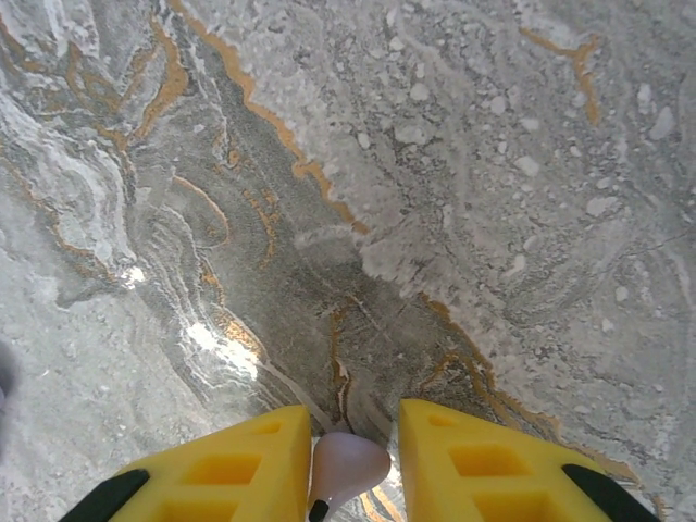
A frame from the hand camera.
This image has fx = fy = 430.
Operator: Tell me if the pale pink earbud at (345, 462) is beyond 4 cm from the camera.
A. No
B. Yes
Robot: B
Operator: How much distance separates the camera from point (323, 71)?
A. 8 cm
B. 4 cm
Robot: A
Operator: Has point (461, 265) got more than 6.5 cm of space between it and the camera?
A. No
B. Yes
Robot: B
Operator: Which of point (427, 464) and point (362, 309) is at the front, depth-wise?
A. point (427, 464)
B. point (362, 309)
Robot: A
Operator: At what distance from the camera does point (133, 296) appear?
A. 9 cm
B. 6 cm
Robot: A
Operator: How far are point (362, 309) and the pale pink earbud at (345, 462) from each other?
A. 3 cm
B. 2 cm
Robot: A
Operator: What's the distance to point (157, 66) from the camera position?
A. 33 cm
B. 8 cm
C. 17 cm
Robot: B
